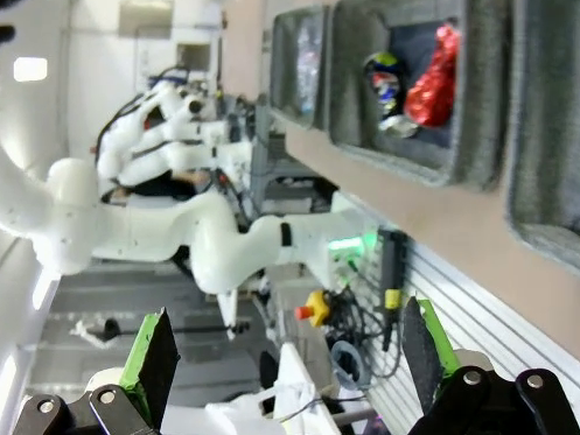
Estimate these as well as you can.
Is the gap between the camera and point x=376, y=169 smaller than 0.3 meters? No.
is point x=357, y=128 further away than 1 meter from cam No.
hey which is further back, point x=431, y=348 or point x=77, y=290 I'd go with point x=77, y=290.
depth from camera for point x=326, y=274 Close to 1.000 meters.
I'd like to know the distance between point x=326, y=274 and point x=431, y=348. It's about 0.892 meters.
